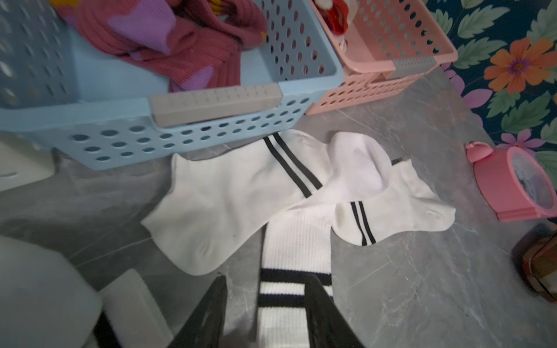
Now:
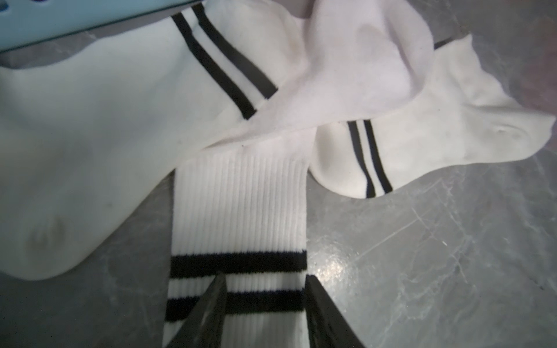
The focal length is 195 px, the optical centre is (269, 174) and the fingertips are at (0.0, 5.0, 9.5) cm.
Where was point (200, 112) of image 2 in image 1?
[283, 191]
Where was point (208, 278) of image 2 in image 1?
[281, 284]
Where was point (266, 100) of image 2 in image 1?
[317, 190]
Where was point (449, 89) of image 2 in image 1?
[402, 186]
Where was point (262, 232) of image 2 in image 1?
[308, 260]
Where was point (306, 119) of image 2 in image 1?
[332, 199]
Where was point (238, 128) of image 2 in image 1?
[301, 202]
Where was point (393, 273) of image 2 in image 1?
[378, 294]
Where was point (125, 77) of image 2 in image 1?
[244, 169]
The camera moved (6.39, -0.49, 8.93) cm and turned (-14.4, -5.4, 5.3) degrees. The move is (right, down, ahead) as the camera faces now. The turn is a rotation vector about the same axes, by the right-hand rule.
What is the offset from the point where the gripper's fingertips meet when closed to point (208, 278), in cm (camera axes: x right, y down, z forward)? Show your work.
In image 1: (281, 284)
Lens distortion: small
With the camera's turn undone = (281, 284) rotated by (14.4, 5.4, -5.3) degrees = (305, 225)
Shift in x = 305 - 208 = 97 px
Pixels from centre = 305 - 269 = 36 px
Depth = (focal length × move right - pixels from centre × move ahead) / shift = (195 × 6.39 - 36 × 8.93) / 97 = (1246.05 - 321.48) / 97 = 924.57 / 97 = 9.5 cm
Right of the camera ≈ -3.0 cm
Down from the camera ≈ 4.8 cm
From the fingertips = (right, down, depth) - fingertips = (-3.0, 4.8, 9.5) - (0.0, 5.0, 9.5) = (-3.0, -0.2, 0.0) cm
Would closing now pinch that exact spot? maybe
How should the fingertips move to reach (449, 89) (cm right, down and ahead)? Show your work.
In image 1: (402, 186)
Lens distortion: small, but non-square pixels can throw off triangulation
Depth ≈ 14.2 cm
Right of the camera ≈ 13.2 cm
Down from the camera ≈ -5.9 cm
From the fingertips = (right, down, depth) - fingertips = (13.2, -5.9, 14.2) - (0.0, 5.0, 9.5) = (13.2, -10.9, 4.7) cm
Would closing now pinch that exact spot? no
